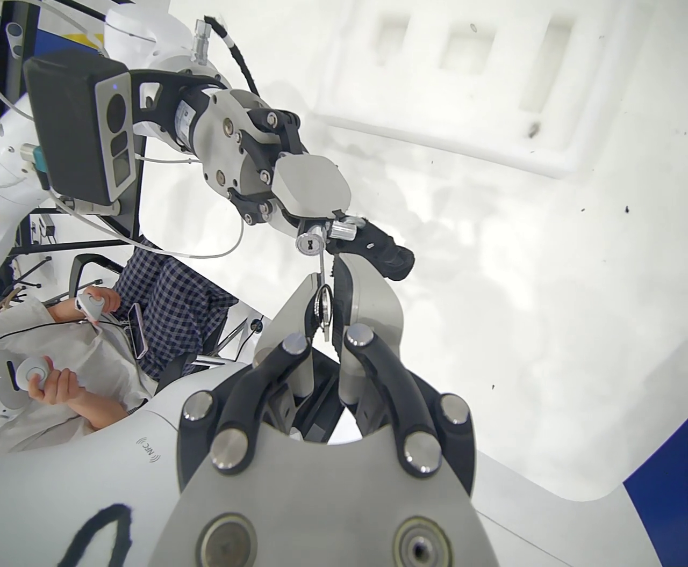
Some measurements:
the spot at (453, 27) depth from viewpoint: 26.6 cm
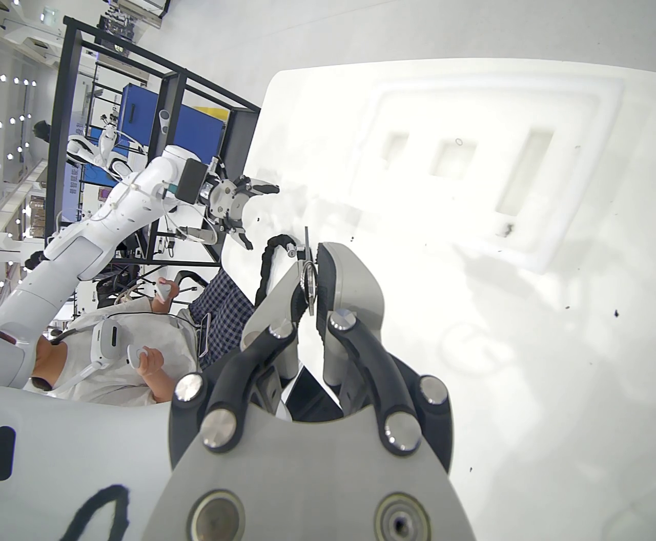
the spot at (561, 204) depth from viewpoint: 23.4 cm
